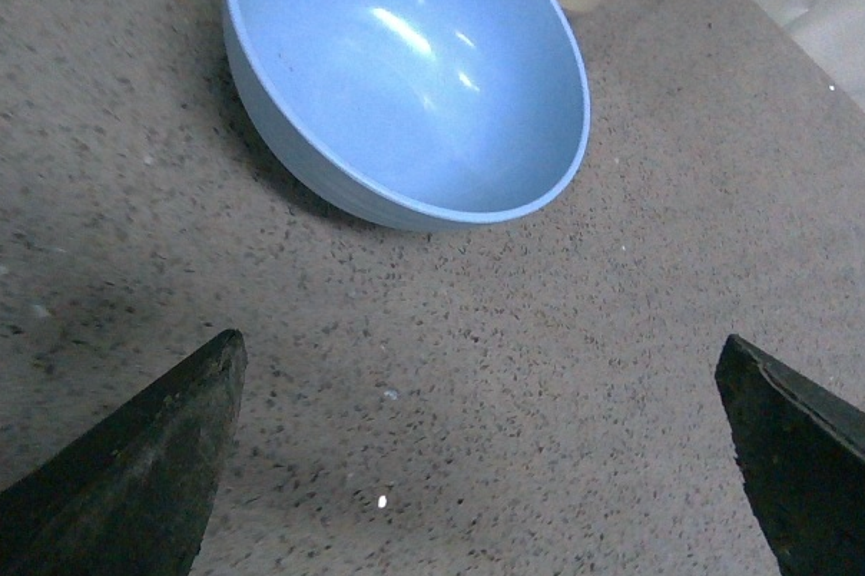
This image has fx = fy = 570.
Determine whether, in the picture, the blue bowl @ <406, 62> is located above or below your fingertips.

The blue bowl @ <406, 62> appears above the fingertips in the picture.

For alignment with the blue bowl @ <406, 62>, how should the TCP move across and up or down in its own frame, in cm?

Adjust 1.8 centimetres to the left and 1.2 centimetres up.

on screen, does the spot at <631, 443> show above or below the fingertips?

In the photo, the spot at <631, 443> is below the fingertips.

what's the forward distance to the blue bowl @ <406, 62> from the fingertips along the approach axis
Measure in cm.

18.1 centimetres from the fingertips.

